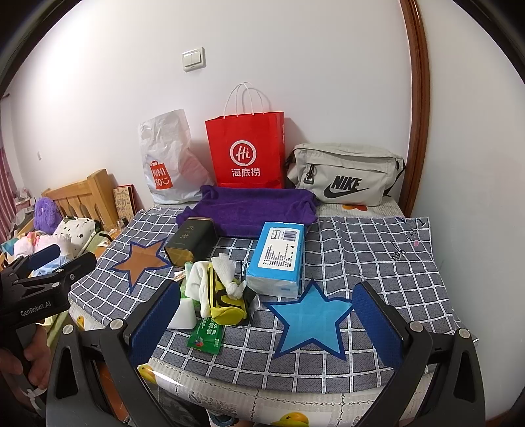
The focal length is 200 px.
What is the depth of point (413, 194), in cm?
63.0
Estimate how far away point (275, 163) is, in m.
0.60
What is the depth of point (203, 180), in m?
0.66
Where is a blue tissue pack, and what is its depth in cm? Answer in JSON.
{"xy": [279, 259], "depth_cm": 35.8}
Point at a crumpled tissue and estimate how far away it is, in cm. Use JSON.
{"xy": [226, 268], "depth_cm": 34.0}
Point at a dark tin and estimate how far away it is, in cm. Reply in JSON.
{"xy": [192, 241], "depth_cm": 40.7}
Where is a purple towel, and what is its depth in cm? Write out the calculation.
Pixel: (253, 210)
Opposite edges: (183, 210), (316, 215)
Size in pixels = sqrt((316 - 183)**2 + (215 - 210)**2) = 133 px
True size ~ 37.2 cm
Depth = focal length * true size / size in pixels = 200 * 37.2 / 133 = 55.9 cm
